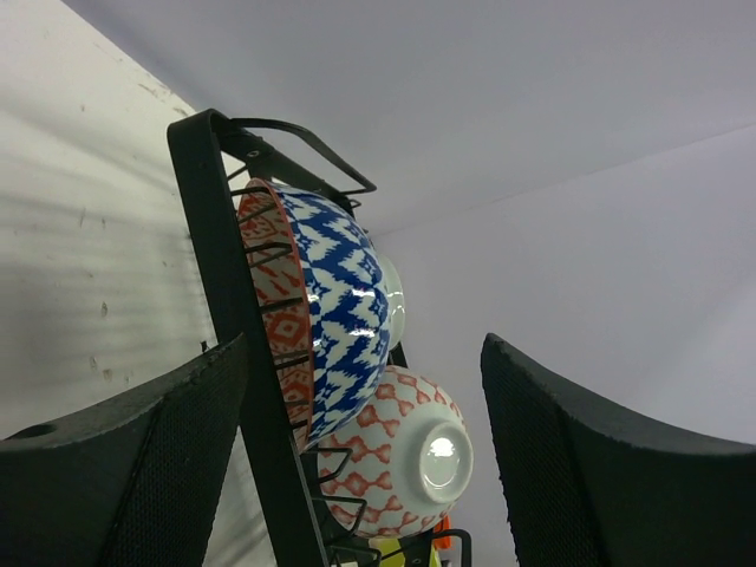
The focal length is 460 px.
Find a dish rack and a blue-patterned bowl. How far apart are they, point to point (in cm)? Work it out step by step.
Dish rack: at (308, 538), depth: about 16.4 cm
Blue-patterned bowl: at (345, 282), depth: about 16.3 cm
Offset in the image plane: about 9.2 cm
Depth offset = 16.4 - 16.3 = 0.1 cm
Distance = sqrt(offset in the image plane^2 + depth offset^2) = sqrt(9.2^2 + 0.1^2) = 9.2 cm
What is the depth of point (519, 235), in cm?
104.3
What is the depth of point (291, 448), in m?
0.17
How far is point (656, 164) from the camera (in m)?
0.99
